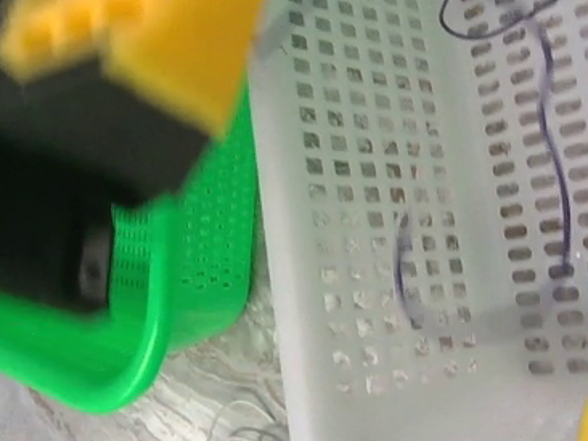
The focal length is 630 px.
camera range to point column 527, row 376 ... 27.5 cm
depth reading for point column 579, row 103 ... 26.0 cm
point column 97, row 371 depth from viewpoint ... 34.2 cm
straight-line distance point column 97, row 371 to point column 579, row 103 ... 27.2 cm
